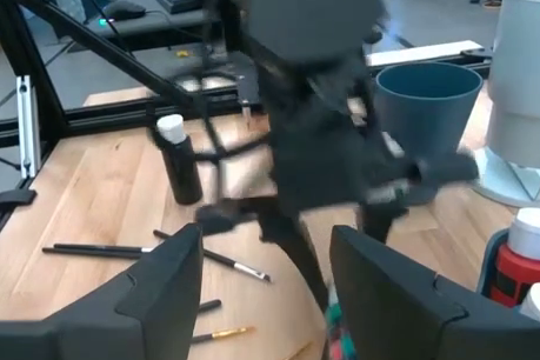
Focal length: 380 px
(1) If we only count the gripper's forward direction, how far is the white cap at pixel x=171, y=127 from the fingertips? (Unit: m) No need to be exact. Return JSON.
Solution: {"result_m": 0.29}
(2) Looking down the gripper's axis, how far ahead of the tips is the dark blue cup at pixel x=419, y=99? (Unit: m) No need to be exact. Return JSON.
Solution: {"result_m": 0.22}
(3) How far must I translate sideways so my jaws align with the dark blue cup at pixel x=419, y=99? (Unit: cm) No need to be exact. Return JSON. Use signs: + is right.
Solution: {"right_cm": 14}
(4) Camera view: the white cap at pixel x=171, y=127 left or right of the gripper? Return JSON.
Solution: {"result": "left"}
